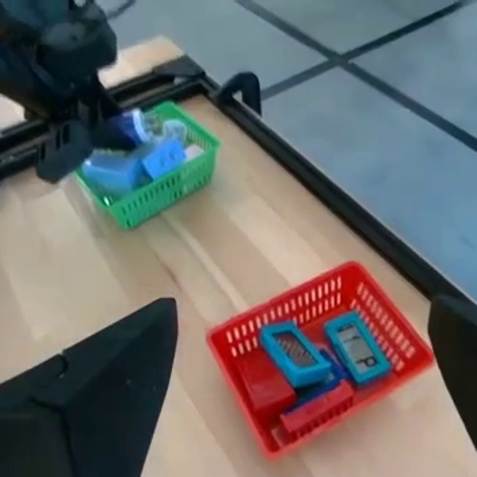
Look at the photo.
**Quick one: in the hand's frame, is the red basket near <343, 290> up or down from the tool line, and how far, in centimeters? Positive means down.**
+13.3

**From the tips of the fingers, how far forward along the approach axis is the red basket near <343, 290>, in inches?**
10.9

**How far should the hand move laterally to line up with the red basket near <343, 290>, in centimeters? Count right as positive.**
+6.0

